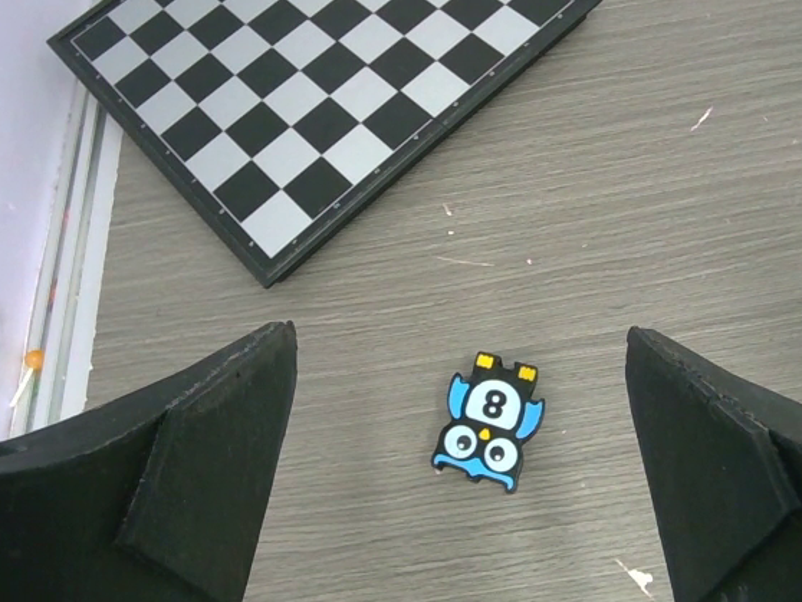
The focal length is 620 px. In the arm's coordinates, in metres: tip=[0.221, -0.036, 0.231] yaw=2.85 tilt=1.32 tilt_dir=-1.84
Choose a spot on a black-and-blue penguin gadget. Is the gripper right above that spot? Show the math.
Black-and-blue penguin gadget: at (498, 413)
Where the gripper would land: (502, 459)
Gap right in the image ≈ -0.002 m
Gap up in the image ≈ 0.025 m
Image right, in the arm's axes = (cos(yaw), sin(yaw)) = (cos(2.85), sin(2.85)) = (-0.958, 0.287)
Image up, in the arm's axes = (-sin(yaw), cos(yaw)) = (-0.287, -0.958)
Move = gap right × image right + gap up × image up = -0.002 × (-0.958, 0.287) + 0.025 × (-0.287, -0.958) = (-0.005, -0.025) m
Goal = tip + move = (0.221, -0.036) + (-0.005, -0.025) = (0.216, -0.061) m
Distance to move = √((-0.005)² + (-0.025)²) = 0.025 m
Lined up (within 0.02 m)? 0.025 ≥ 0.02, so no
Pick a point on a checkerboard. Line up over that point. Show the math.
Checkerboard: at (311, 42)
Where the gripper would land: (502, 459)
Gap right in the image ≈ -0.135 m
Gap up in the image ≈ 0.301 m
Image right, in the arm's axes = (cos(yaw), sin(yaw)) = (cos(2.85), sin(2.85)) = (-0.958, 0.287)
Image up, in the arm's axes = (-sin(yaw), cos(yaw)) = (-0.287, -0.958)
Move = gap right × image right + gap up × image up = -0.135 × (-0.958, 0.287) + 0.301 × (-0.287, -0.958) = (0.043, -0.327) m
Goal = tip + move = (0.221, -0.036) + (0.043, -0.327) = (0.264, -0.363) m
Distance to move = √(0.043² + (-0.327)²) = 0.330 m
Lined up already (within 0.02 m)? 0.330 ≥ 0.02, so no
